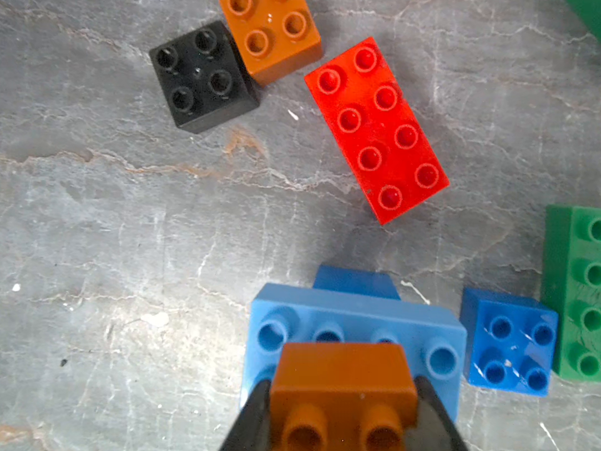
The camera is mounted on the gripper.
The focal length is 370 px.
**Question:** Verify: TCP axis passes within 1.4 cm of the light blue brick at (443, 341). Write 1 for yes and 0 for no.
**Answer:** 0

**Question:** which direction should the robot hand go, and how much, to face the held orange brick at (342, 371) straight on
Use a full sentence.
**Answer:** Lining up the fingers on the held orange brick at (342, 371) means moving them 0.0 cm left and 1.4 cm up.

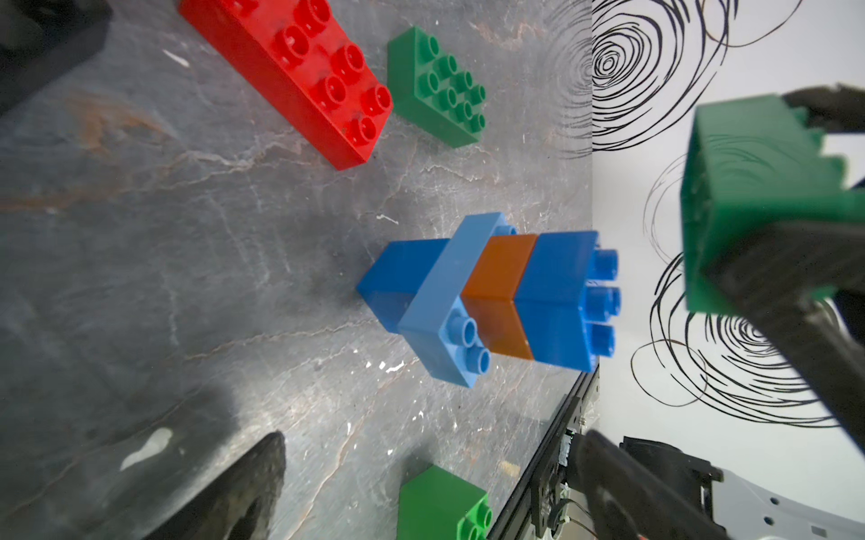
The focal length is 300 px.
**Question:** which direction should the robot hand go, and how much, to face the green oblong brick at (759, 196) straight on
Use a full sentence.
**Answer:** Lining up the fingers on the green oblong brick at (759, 196) means moving them 6.8 cm right and 7.3 cm up.

